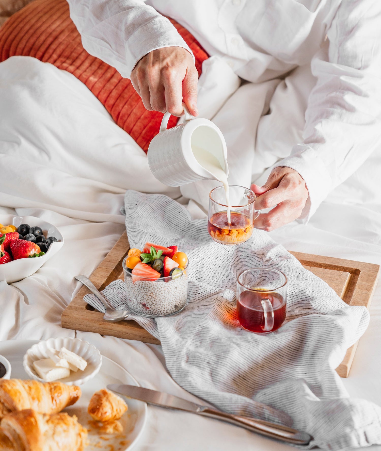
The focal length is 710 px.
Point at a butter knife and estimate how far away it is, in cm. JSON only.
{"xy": [213, 412], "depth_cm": 72.1}
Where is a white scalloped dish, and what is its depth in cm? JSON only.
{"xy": [71, 347], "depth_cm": 77.8}
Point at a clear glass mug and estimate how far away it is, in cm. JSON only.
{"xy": [261, 299], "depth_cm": 80.3}
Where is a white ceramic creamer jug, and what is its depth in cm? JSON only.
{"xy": [182, 150], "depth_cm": 85.5}
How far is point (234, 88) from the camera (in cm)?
124.4
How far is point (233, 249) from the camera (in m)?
0.993
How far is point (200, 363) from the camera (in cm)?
77.8
